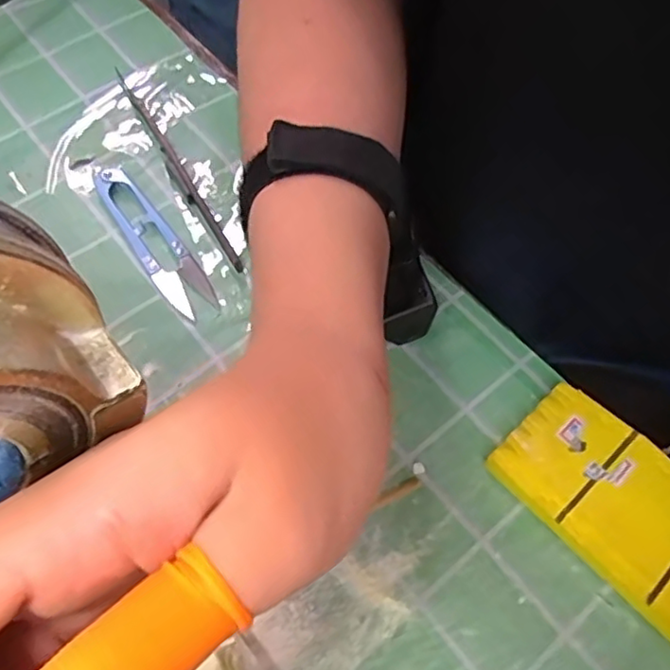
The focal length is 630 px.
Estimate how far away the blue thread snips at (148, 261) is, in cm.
33.3
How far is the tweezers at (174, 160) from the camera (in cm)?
35.5
